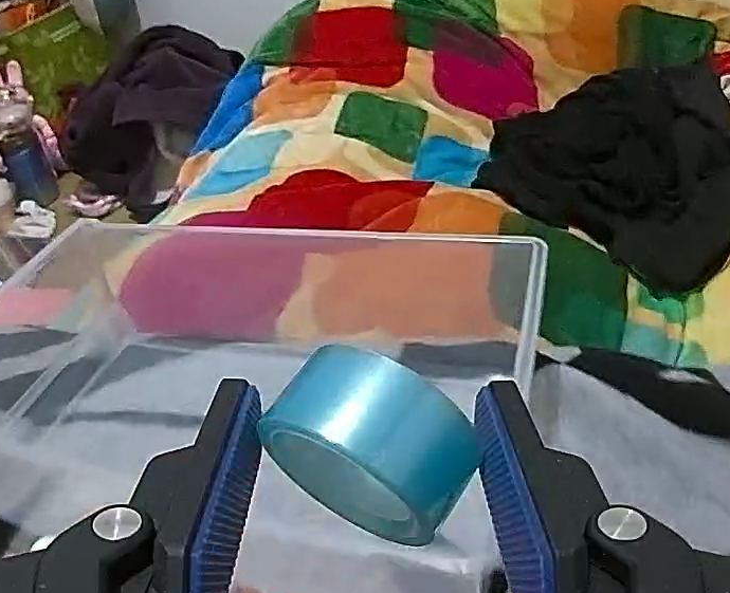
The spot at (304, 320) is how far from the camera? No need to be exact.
0.33 m.
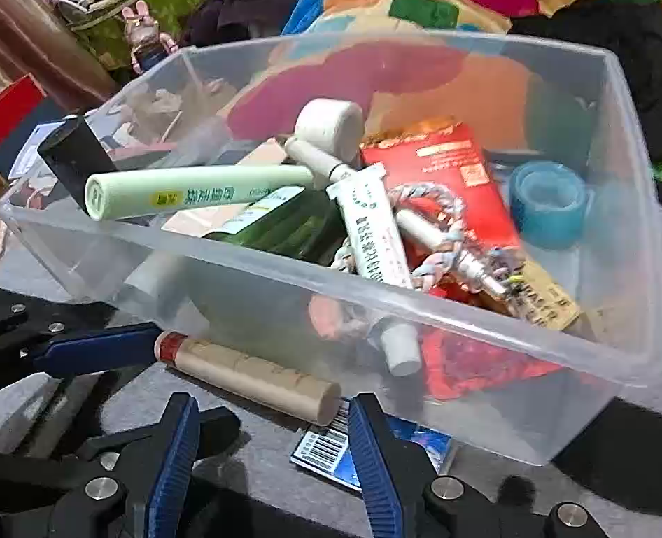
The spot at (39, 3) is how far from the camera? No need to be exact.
1.30 m.
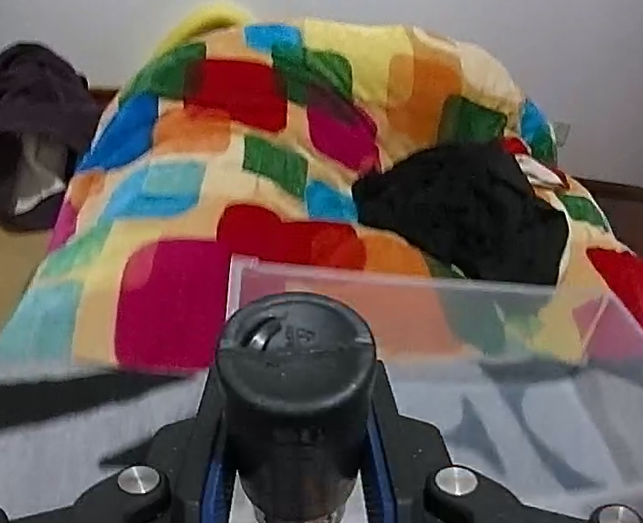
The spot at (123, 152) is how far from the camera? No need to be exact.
0.72 m.
